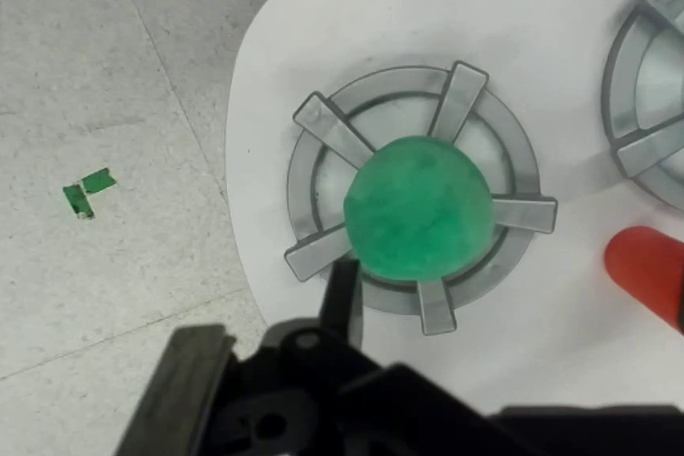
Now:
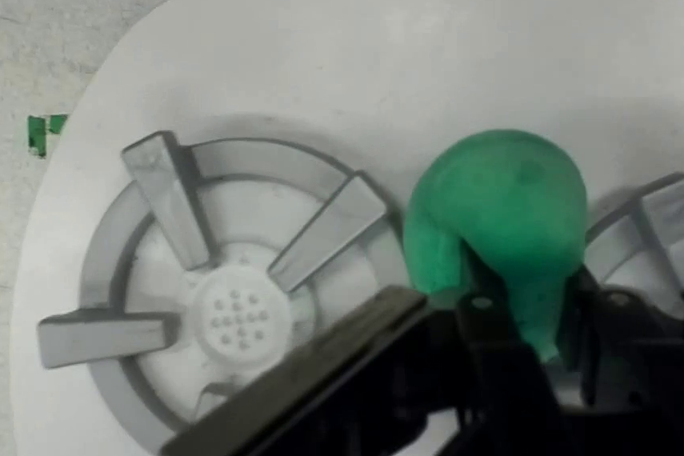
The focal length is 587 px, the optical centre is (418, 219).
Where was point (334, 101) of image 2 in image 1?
[409, 26]
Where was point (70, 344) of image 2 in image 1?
[312, 257]
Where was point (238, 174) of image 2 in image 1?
[366, 103]
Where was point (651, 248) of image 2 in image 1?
[663, 29]
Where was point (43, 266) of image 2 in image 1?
[253, 229]
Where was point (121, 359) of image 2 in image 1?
[342, 260]
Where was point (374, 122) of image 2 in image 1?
[443, 29]
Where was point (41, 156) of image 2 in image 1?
[90, 217]
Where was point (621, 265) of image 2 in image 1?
[646, 51]
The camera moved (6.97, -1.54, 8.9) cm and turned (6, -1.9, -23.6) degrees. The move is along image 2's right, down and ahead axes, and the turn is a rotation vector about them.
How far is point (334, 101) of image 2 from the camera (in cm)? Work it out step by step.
Same point in image 1: (409, 26)
Lens distortion: small
With the camera's turn undone = (409, 26) rotated by (-6, 1.9, 23.6) degrees = (492, 106)
Parallax in x = 492 − 334 = 158 px
Pixels from centre = 492 − 418 = 74 px
Depth = (focal length × move right − pixels from centre × move ahead) / parallax = (587 × 6.97 − 74 × 8.9) / 158 = (4091.39 − 658.6) / 158 = 3432.79 / 158 = 21.7 cm
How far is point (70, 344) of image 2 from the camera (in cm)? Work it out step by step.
Same point in image 1: (312, 257)
Lens distortion: small
With the camera's turn undone = (312, 257) rotated by (-6, 1.9, 23.6) degrees = (312, 275)
Parallax in x = 312 − 70 = 242 px
Pixels from centre = 312 − 418 = -106 px
Depth = (focal length × move right − pixels from centre × move ahead) / parallax = (587 × 6.97 − (-106) × 8.9) / 242 = (4091.39 − (-943.4)) / 242 = 5034.79 / 242 = 20.8 cm
